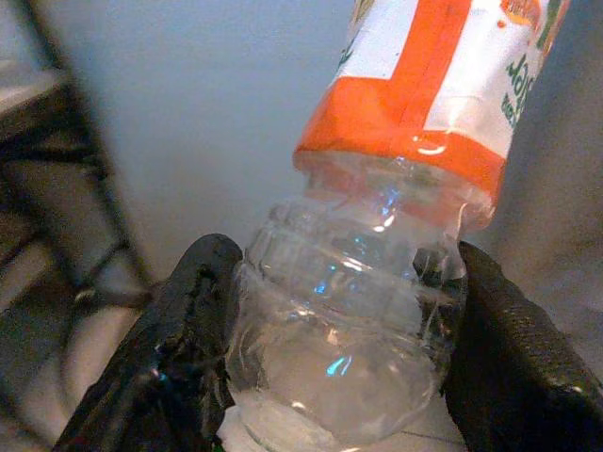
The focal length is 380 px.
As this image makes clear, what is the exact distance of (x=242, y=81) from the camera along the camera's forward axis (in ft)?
1.852

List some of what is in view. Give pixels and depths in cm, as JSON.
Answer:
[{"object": "bottle", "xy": [377, 274], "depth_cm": 6.9}]

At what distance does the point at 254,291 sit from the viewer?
7.5 centimetres

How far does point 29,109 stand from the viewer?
1.717 feet

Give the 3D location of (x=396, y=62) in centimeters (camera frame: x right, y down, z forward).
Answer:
(1.8, -3.0, 7.2)

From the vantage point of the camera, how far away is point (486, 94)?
71mm

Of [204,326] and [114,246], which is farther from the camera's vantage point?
[114,246]

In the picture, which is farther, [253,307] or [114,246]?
[114,246]

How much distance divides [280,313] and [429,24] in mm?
61

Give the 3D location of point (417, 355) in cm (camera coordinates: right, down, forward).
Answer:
(2.2, 2.5, 7.1)

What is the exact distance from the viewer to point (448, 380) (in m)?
0.077

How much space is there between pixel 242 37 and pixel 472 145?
0.527 meters

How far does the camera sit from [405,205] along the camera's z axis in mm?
70

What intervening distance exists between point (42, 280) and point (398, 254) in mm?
992

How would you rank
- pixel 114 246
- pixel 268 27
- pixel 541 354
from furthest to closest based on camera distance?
1. pixel 114 246
2. pixel 268 27
3. pixel 541 354

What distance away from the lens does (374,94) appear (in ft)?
0.237

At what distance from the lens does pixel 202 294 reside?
0.234 feet

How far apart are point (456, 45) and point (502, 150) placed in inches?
0.85
